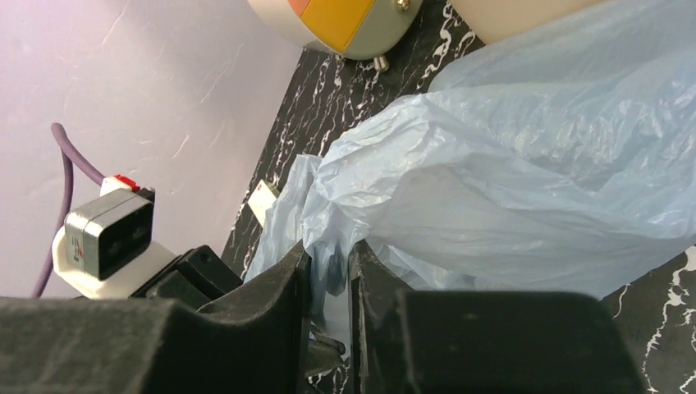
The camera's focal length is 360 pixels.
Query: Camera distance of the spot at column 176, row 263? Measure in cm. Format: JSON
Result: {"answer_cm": 23.6}
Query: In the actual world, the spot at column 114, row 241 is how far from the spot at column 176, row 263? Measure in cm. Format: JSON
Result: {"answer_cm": 4.4}
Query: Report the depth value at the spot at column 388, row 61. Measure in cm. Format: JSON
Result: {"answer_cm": 58.7}
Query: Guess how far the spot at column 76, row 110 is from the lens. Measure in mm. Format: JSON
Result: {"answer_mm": 609}
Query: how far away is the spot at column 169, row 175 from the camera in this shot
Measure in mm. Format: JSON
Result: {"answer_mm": 722}
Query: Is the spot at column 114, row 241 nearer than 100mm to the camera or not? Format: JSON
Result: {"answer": false}
